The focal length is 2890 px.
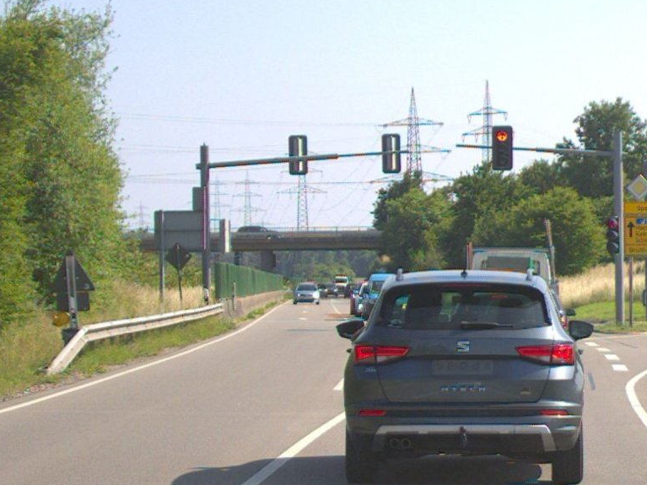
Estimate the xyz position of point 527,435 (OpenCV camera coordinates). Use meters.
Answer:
(1.44, 1.36, 20.40)

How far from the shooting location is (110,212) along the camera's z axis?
71672 millimetres

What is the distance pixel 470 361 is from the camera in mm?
20648

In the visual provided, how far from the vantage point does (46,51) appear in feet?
188

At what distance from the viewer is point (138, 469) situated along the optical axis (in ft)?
75.6

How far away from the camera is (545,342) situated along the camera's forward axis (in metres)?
20.6

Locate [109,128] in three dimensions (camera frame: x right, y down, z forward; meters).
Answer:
(-5.10, -2.69, 69.70)

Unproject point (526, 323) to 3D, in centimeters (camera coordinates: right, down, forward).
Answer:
(145, 57, 2065)

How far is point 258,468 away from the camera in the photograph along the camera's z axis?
23218mm

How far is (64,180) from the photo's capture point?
190ft

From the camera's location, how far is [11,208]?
58.2m

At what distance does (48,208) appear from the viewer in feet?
190
